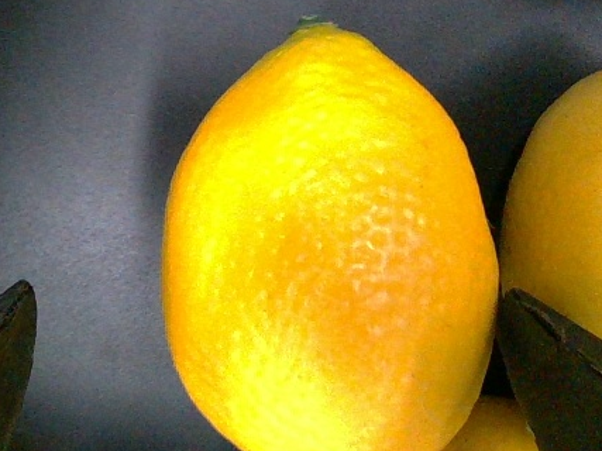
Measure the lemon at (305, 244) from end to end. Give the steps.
Real size ≈ 6.7 cm
Edges: (194, 133), (471, 409)
Apparent size = √((471 - 194)² + (409 - 133)²) = 391 px
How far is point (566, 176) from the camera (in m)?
0.098
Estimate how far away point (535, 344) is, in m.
0.090
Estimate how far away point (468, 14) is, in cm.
12.2
